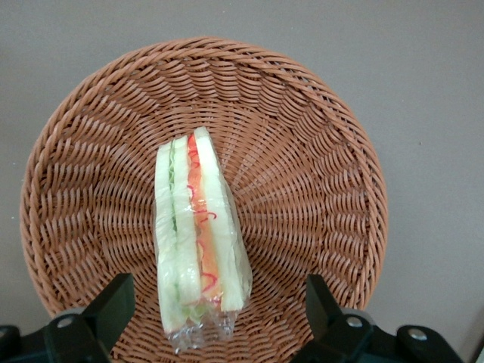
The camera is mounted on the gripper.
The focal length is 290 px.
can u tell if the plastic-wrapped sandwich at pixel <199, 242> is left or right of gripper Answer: left
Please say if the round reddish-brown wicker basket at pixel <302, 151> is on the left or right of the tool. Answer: right
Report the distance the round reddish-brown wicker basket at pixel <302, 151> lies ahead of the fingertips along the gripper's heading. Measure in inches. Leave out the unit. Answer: 5
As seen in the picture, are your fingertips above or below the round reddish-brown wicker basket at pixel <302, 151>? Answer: below
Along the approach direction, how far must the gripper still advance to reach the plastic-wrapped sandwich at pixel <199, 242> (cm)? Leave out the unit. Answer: 2
